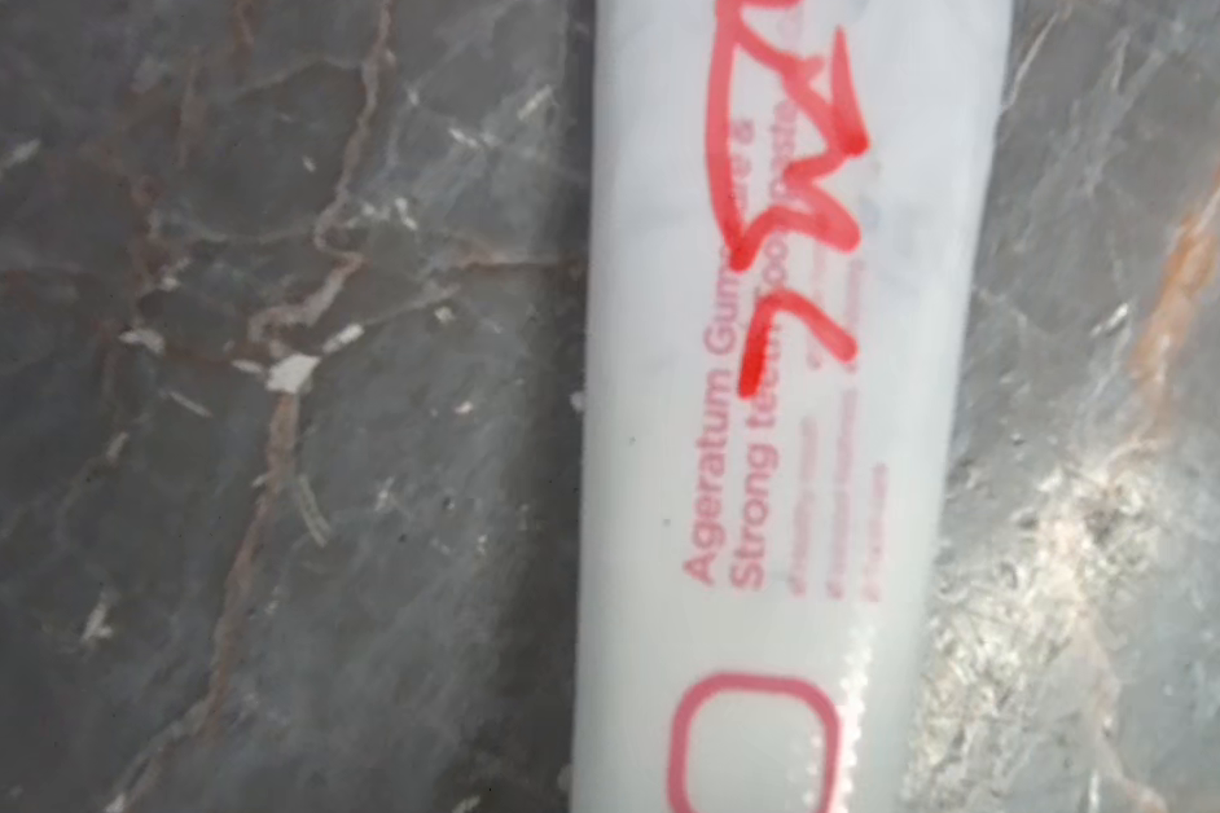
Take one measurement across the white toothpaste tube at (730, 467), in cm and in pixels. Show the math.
Actual size ≈ 3.5 cm
Edge pixels: (585, 463), (943, 475)
Size in the image = sqrt((943 - 585)^2 + (475 - 463)^2) = 358 px
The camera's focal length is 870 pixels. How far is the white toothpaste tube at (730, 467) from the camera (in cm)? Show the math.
Distance from the camera = focal length * actual size / size in the image = 870 * 3.5 / 358 = 8.5 cm
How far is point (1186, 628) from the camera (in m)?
0.109
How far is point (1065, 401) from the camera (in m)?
0.106
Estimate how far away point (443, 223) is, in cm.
9.7
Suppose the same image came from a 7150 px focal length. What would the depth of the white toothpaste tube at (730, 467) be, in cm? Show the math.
Distance from the camera = focal length * actual size / size in the image = 7150 * 3.5 / 358 = 69.9 cm
